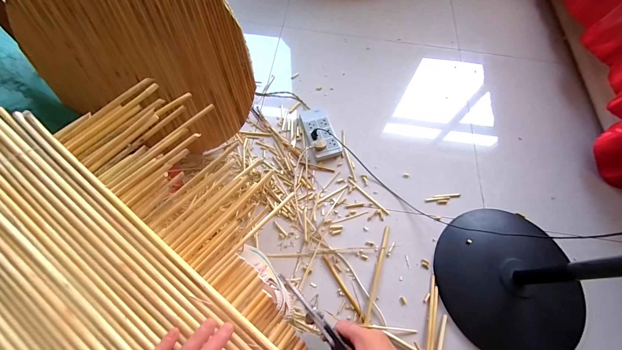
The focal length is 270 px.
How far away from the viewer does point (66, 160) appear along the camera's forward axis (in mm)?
346

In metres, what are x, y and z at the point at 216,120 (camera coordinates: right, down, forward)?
(-0.293, -0.167, 0.830)

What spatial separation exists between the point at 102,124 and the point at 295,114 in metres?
0.694

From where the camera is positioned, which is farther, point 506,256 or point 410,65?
point 410,65

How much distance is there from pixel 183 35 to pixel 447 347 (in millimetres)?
1055

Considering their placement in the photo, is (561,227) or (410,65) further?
(410,65)

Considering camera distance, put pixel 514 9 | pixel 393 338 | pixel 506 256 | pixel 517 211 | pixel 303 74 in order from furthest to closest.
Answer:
pixel 514 9
pixel 303 74
pixel 517 211
pixel 506 256
pixel 393 338

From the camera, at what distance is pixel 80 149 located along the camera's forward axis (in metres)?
0.365

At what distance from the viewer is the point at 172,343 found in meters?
0.290

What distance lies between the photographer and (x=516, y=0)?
1.327 meters

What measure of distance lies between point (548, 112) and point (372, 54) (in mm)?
764

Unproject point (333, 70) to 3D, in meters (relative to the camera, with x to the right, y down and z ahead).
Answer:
(0.093, -0.434, 1.114)

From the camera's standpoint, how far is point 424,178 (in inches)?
36.49

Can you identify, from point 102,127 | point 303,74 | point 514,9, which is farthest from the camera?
point 514,9

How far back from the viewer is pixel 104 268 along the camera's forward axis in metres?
0.313

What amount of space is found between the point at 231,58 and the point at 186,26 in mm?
118

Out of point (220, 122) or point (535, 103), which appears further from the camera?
point (535, 103)

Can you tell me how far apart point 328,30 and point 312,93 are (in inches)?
15.52

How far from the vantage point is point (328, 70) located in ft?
3.662

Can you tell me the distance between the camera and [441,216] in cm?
87.1

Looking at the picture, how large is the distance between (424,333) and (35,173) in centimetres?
86.5

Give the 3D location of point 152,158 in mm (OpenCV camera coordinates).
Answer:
(-219, -23, 373)

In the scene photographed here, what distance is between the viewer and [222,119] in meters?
0.828
